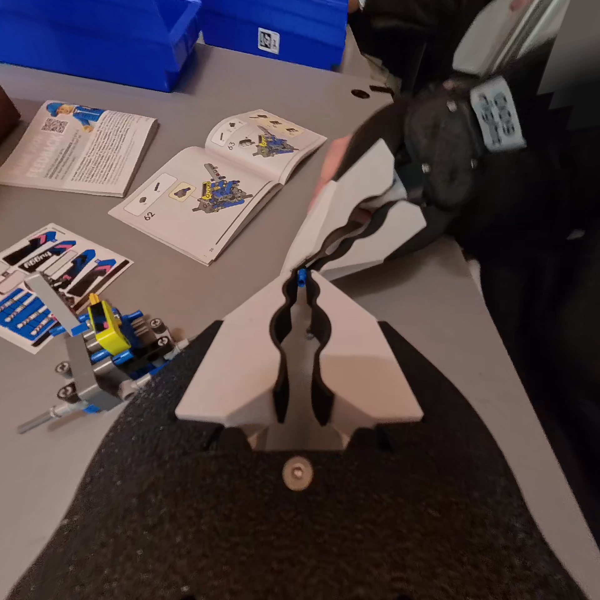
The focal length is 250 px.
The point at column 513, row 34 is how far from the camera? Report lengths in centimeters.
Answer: Approx. 248.4cm
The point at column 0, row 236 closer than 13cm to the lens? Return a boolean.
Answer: False
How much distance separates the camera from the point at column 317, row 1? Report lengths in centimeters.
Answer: Approx. 43.9cm
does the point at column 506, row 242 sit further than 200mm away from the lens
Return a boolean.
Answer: True
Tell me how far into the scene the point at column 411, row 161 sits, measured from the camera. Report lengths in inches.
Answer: Approx. 6.4in
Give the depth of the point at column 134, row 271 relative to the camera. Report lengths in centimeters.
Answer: Approx. 19.8cm
